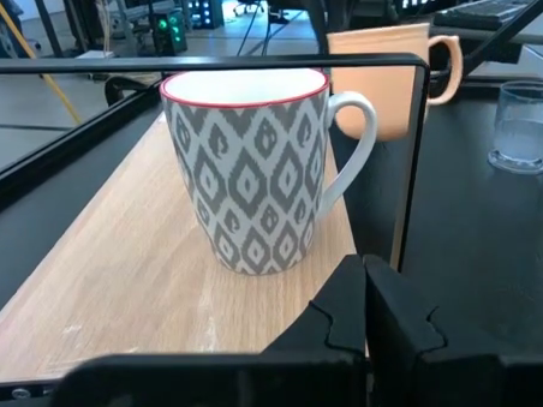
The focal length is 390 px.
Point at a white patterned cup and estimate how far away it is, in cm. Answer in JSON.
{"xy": [250, 118], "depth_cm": 17.0}
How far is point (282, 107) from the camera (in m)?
0.17
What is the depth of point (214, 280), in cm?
23.1
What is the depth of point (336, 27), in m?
0.34
